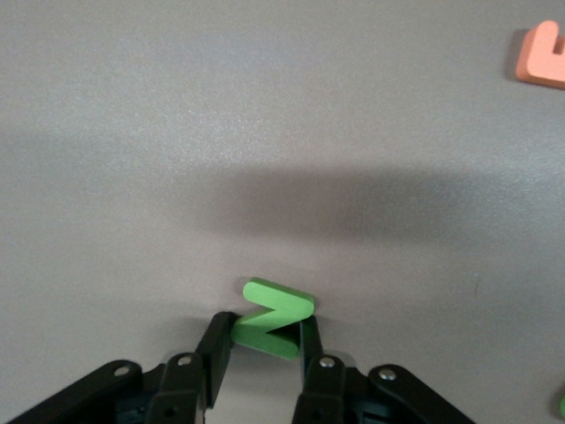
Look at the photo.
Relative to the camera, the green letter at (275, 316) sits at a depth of 150 mm.
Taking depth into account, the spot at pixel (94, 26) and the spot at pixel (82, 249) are 96 mm apart.
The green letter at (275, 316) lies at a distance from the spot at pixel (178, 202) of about 66 mm.
